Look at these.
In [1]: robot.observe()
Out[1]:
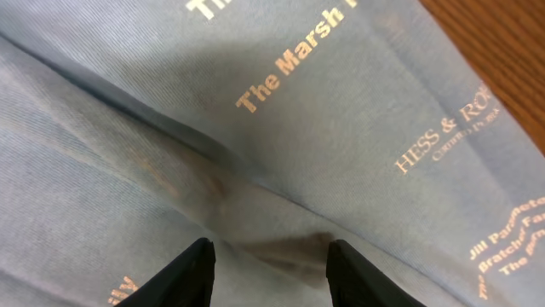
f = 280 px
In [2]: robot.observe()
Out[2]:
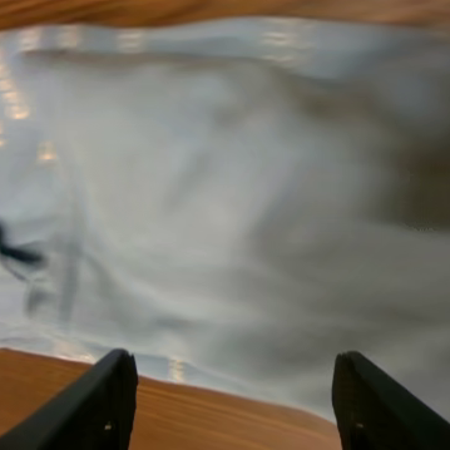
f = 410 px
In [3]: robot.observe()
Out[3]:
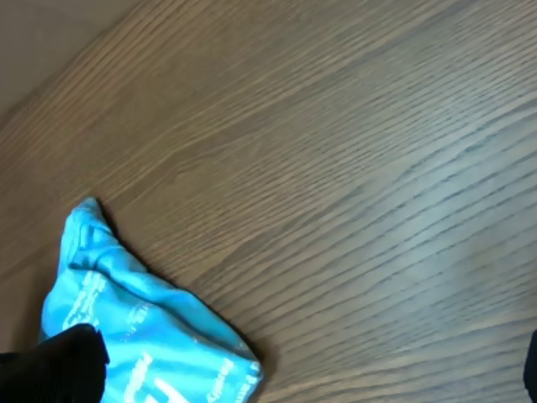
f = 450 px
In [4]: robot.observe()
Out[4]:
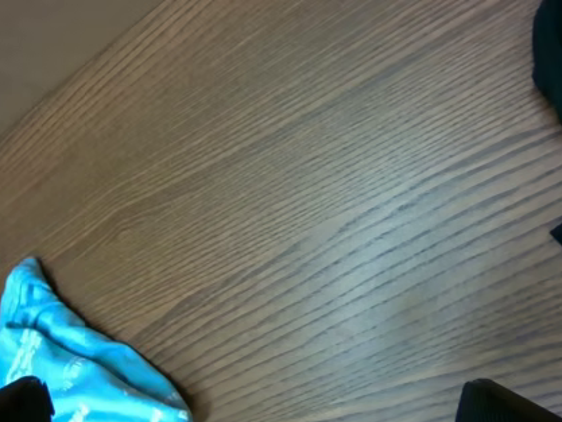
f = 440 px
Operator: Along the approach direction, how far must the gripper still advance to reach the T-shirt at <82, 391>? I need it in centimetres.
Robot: 21.7 centimeters
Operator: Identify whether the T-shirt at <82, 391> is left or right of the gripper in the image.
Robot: left
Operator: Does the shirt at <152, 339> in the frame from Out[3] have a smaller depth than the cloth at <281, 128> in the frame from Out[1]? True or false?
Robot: false
